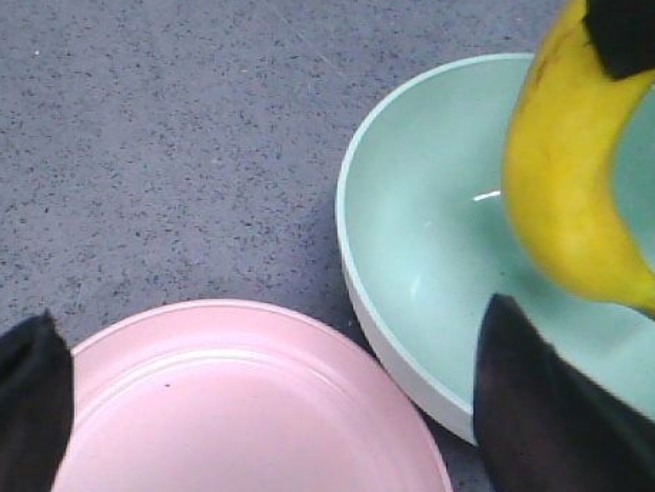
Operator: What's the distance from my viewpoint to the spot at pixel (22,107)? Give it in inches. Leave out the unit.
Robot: 16.5
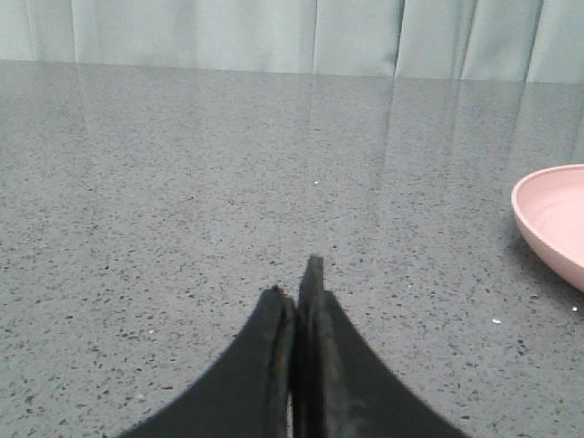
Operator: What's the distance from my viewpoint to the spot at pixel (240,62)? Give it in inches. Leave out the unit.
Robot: 29.3
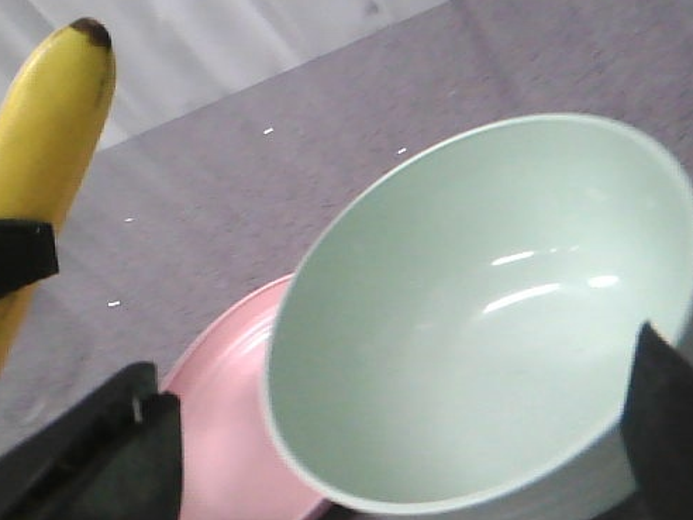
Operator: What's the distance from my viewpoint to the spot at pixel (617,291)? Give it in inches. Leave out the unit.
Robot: 13.2
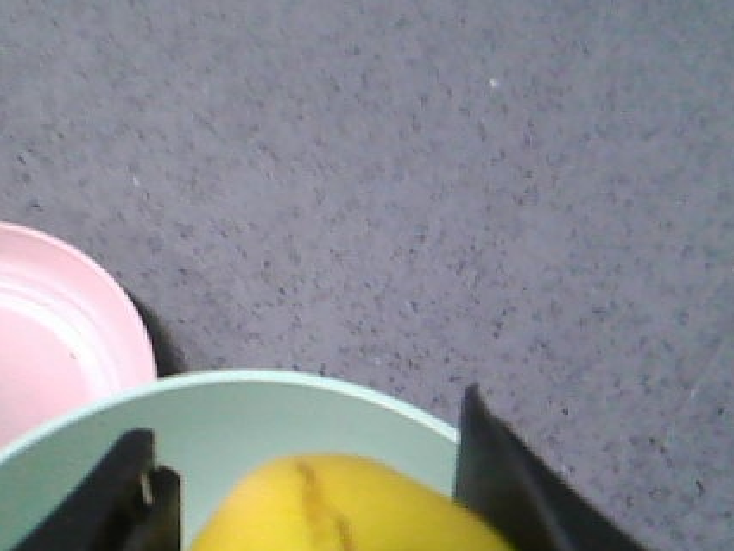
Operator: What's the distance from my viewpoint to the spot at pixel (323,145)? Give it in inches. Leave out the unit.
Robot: 16.3
